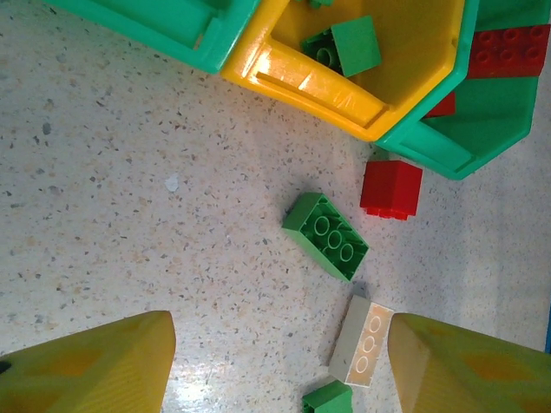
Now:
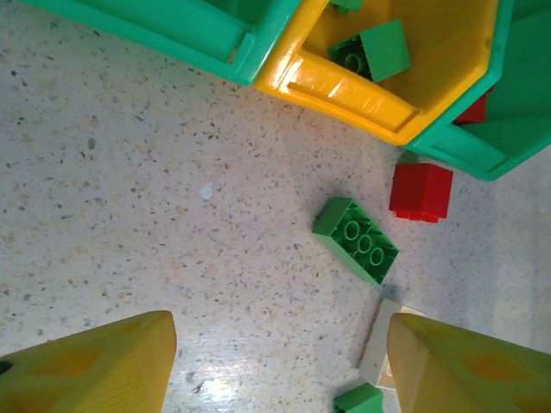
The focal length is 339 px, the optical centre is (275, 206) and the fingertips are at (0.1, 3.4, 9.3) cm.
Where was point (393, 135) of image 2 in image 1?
[364, 131]
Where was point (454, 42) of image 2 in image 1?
[422, 41]
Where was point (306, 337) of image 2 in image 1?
[275, 334]
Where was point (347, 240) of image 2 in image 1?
[317, 235]
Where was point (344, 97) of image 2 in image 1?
[315, 90]
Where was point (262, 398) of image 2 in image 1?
[229, 397]
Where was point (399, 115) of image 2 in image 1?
[369, 111]
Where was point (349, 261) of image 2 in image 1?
[319, 257]
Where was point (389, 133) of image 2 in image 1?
[359, 128]
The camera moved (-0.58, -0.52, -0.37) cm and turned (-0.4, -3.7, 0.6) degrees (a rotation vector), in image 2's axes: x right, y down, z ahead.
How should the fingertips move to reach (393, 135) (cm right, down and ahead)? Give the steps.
Match in image 1: (364, 131)
Lens distortion: small
Corrected for the turn = (364, 131) rotated by (0.4, 3.7, -0.6) degrees = (387, 126)
Disparity in y = 126 - 135 = -9 px, too small to triangulate
Depth ≈ 22.4 cm
Right of the camera = (x - centre x) · depth / focal length = (393 - 275) · 22.4 / 339 = 7.8 cm
Down from the camera = (y - centre y) · depth / focal length = (135 - 206) · 22.4 / 339 = -4.7 cm
From the fingertips = (right, down, depth) - fingertips = (7.8, -4.7, 22.4) - (0.1, 3.4, 9.3) = (7.7, -8.1, 13.1) cm
Between the fingers? no
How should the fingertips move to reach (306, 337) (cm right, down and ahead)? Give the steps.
Match in image 1: (275, 334)
Lens distortion: small
Corrected for the turn = (275, 334) rotated by (0.4, 3.7, -0.6) degrees = (298, 331)
Disparity in x = 298 - 306 = -8 px, too small to triangulate
Depth ≈ 24.2 cm
Right of the camera = (x - centre x) · depth / focal length = (306 - 275) · 24.2 / 339 = 2.2 cm
Down from the camera = (y - centre y) · depth / focal length = (337 - 206) · 24.2 / 339 = 9.4 cm
From the fingertips = (right, down, depth) - fingertips = (2.2, 9.4, 24.2) - (0.1, 3.4, 9.3) = (2.1, 6.0, 14.9) cm
Between the fingers? no
